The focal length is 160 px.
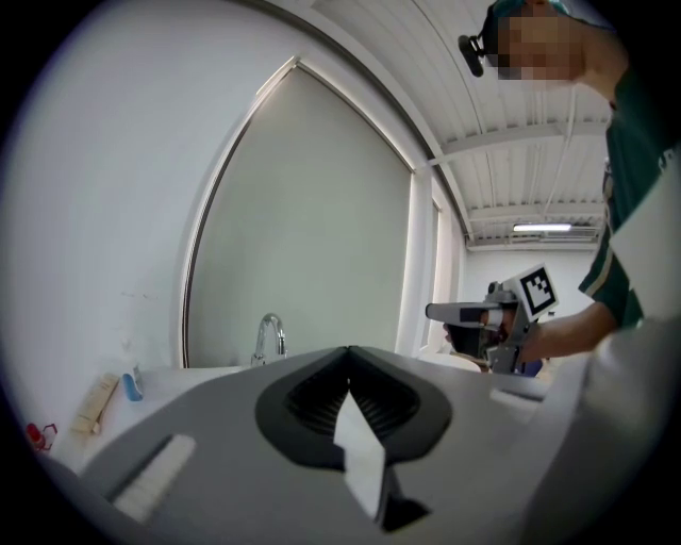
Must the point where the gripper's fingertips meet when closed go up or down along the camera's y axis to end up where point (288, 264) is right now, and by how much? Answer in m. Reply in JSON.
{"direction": "up", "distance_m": 0.086}

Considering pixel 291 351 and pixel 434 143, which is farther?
pixel 434 143

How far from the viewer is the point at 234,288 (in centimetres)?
53.7

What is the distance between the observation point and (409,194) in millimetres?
1540

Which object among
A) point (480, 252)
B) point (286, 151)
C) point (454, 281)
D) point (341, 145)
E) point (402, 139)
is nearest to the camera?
point (286, 151)

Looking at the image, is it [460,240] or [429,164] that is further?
[460,240]

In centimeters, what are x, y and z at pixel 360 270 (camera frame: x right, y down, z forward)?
(11.0, -0.6, 101.4)

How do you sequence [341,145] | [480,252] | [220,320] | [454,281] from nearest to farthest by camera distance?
[220,320]
[341,145]
[454,281]
[480,252]

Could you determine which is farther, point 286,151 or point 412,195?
point 412,195

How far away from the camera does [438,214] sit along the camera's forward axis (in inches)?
88.75

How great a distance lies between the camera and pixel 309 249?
75.7cm

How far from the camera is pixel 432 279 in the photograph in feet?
6.772

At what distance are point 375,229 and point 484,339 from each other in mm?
1026

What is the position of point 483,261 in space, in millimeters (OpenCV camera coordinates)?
(3493, -260, 3225)

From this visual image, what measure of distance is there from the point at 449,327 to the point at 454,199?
2940mm

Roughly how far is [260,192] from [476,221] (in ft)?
12.752

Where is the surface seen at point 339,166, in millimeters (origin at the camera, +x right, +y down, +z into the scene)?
(-18, -644, 876)

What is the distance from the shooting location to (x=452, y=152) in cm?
131.6

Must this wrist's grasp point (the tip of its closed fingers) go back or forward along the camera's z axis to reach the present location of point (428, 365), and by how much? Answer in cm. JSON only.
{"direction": "back", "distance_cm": 3.5}

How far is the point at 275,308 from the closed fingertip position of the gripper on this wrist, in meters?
0.621

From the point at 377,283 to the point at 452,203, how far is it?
2.332m

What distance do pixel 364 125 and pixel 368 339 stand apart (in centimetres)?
169.8

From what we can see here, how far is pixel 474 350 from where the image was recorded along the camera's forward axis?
0.600 feet

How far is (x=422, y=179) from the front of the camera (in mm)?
1526

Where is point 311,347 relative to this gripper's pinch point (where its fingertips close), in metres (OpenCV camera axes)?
(-0.170, 0.337, 0.660)

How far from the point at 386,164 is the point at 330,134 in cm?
64.3

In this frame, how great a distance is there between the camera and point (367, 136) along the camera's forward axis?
1064 mm
